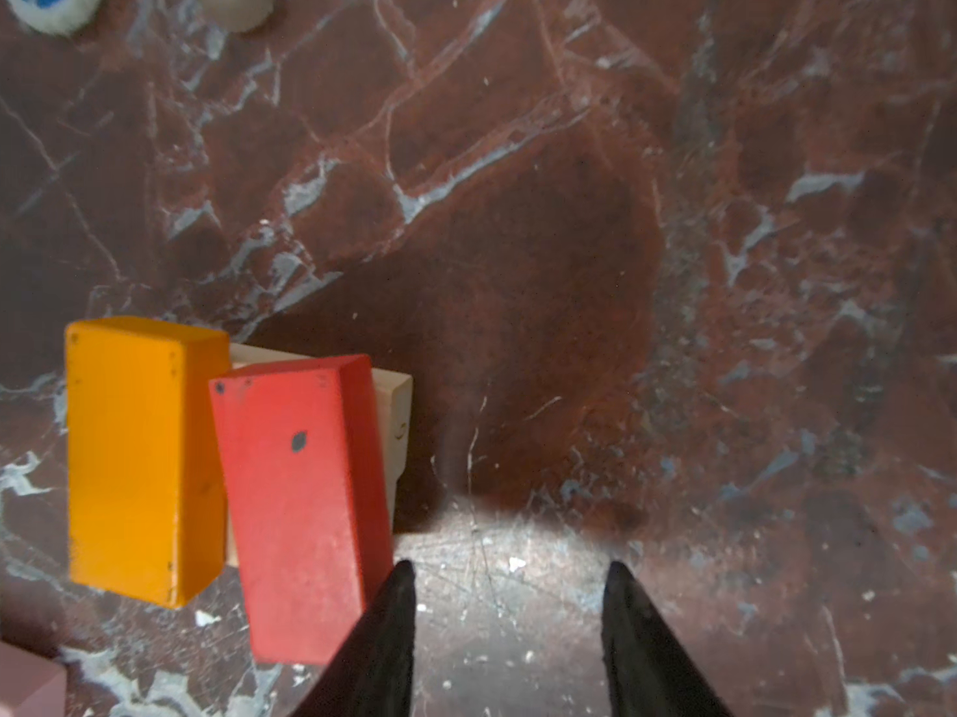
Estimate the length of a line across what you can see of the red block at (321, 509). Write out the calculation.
True size ≈ 3.1 cm
Edges: (233, 522), (386, 500)
Size in pixels = √((386 - 233)² + (522 - 500)²) = 155 px
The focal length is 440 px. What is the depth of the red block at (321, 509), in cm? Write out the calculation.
Distance = focal length · true size / size in pixels = 440 · 3.1 / 155 = 8.8 cm
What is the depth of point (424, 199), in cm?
10.8
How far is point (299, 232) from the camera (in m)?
0.11
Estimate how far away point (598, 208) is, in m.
0.10
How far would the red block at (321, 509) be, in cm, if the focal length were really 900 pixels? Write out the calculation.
Distance = focal length · true size / size in pixels = 900 · 3.1 / 155 = 18.0 cm
